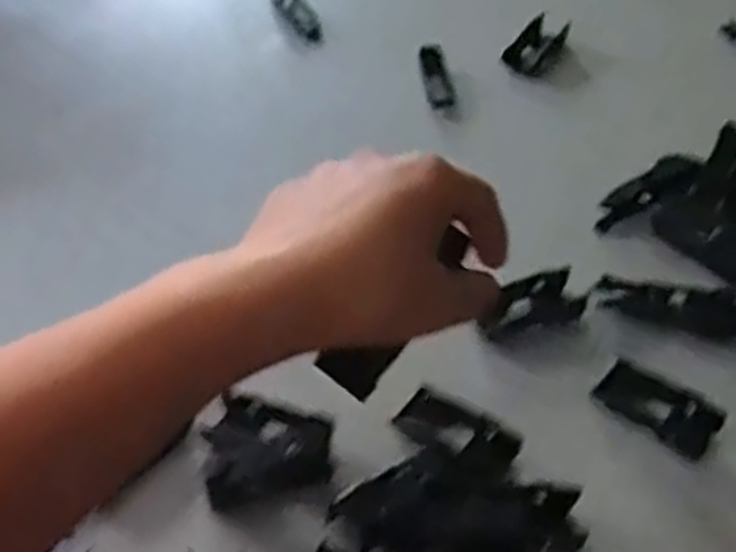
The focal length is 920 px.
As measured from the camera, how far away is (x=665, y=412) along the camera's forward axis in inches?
15.56

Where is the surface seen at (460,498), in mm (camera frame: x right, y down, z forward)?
(35, 84, 349)

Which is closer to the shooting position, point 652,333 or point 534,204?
point 652,333

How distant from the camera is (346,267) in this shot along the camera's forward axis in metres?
0.285

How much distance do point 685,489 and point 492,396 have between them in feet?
0.288

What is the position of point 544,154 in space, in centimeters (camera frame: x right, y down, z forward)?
(10.4, -7.1, 53.9)

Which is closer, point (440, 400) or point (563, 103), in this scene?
point (440, 400)

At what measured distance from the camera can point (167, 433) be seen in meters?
0.266

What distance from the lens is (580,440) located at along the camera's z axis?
38.8 cm

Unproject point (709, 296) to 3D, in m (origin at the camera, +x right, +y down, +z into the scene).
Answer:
(0.162, 0.010, 0.436)

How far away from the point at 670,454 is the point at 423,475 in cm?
10.7

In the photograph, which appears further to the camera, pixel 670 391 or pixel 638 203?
pixel 638 203

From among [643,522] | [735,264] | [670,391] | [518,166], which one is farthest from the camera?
[518,166]

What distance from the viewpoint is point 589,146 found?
0.541 metres

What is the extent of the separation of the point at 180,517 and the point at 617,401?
0.191 meters

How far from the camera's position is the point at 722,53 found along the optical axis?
0.598 m

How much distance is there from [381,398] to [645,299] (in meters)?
0.141

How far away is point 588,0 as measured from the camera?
61.2 centimetres

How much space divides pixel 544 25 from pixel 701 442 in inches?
12.45

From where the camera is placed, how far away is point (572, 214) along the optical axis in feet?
1.623

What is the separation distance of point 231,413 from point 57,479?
15.5cm

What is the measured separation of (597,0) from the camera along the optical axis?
0.615 metres

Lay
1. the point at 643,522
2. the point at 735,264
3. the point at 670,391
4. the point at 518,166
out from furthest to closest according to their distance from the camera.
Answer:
the point at 518,166 → the point at 735,264 → the point at 670,391 → the point at 643,522
